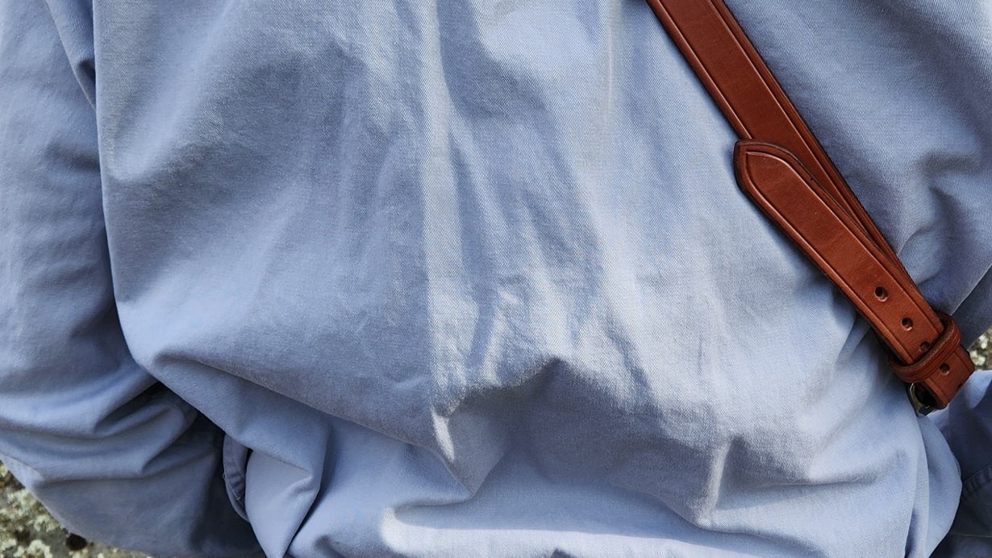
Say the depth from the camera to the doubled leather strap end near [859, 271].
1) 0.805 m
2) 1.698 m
1
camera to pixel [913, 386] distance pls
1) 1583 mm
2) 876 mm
2
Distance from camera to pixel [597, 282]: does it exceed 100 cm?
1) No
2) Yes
1
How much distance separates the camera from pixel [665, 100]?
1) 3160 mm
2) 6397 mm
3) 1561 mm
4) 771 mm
4
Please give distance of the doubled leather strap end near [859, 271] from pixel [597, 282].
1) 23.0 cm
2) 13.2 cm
2
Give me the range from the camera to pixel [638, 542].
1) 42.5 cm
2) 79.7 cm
2
